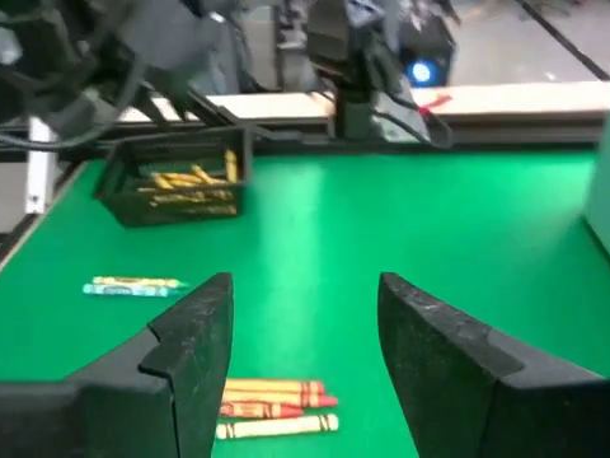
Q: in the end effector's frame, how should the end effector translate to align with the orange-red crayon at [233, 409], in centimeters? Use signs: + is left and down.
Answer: (+3.8, +15.5)
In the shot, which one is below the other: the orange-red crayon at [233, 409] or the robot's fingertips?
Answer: the orange-red crayon at [233, 409]
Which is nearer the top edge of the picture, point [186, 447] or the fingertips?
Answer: the fingertips
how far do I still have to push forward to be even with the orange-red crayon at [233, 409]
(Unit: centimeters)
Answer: 11.9
